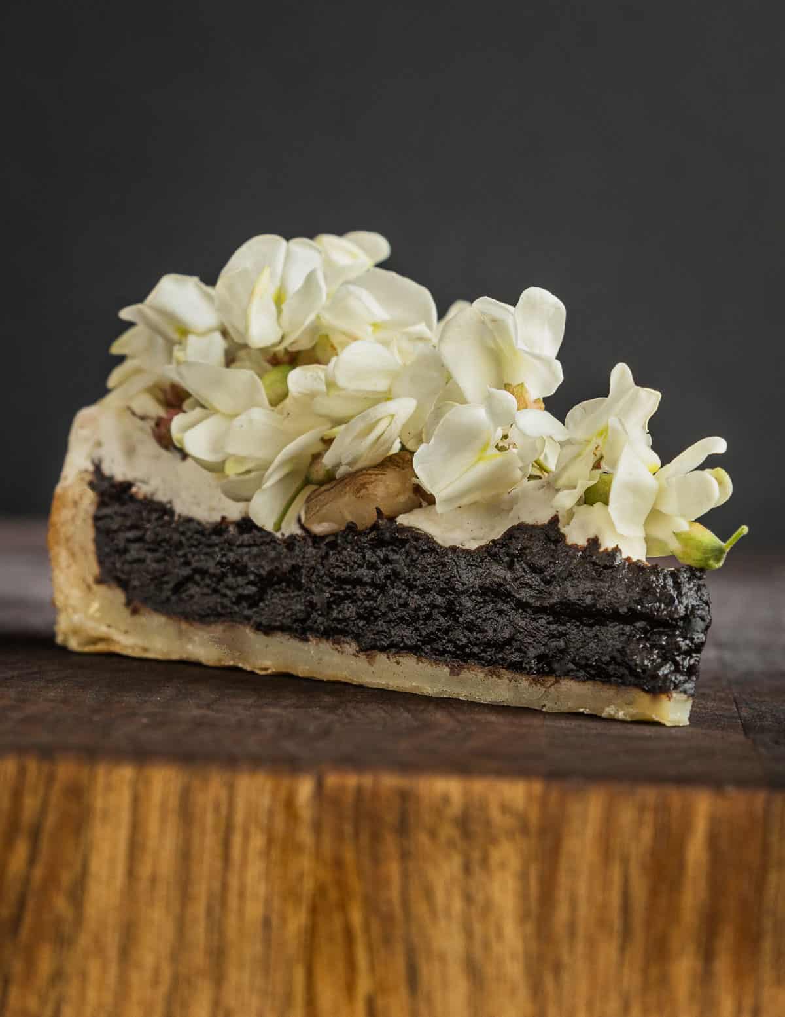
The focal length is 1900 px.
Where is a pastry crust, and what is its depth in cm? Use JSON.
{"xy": [288, 653], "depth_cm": 32.2}
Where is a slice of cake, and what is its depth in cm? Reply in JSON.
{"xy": [380, 498], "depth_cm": 30.6}
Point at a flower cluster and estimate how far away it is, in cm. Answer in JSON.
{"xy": [392, 389], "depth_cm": 30.3}
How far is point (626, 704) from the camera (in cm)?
28.8
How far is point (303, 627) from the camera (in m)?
0.321
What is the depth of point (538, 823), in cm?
23.0
